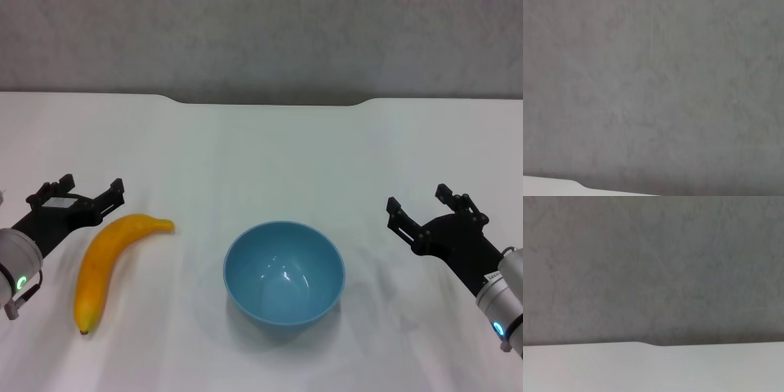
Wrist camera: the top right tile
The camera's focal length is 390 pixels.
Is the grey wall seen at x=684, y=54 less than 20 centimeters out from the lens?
no

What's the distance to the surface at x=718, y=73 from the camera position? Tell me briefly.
Roughly 55.0 centimeters from the viewpoint.

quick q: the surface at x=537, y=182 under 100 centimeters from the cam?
yes

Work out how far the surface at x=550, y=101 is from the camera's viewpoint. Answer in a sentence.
The surface at x=550, y=101 sits about 67.6 centimeters away.

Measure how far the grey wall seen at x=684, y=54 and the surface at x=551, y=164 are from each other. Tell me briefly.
Around 32.3 centimeters, point to point.

